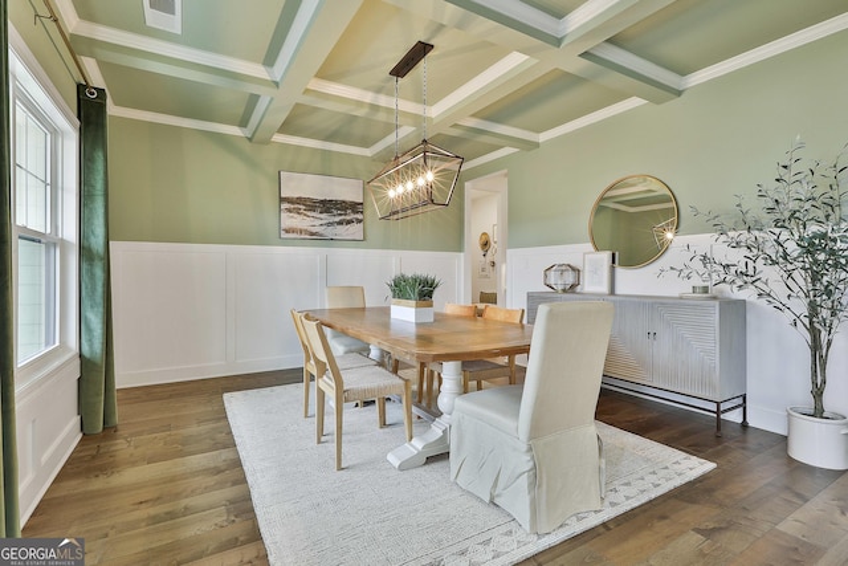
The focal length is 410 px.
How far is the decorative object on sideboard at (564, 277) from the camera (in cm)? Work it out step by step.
Edges: (542, 277), (580, 277)
Physical size ≈ 38.0 cm
Size in the image = 580 - 542 = 38 px
Distance = focal length · physical size / size in the image = 410 · 38.0 / 38 = 410.0 cm
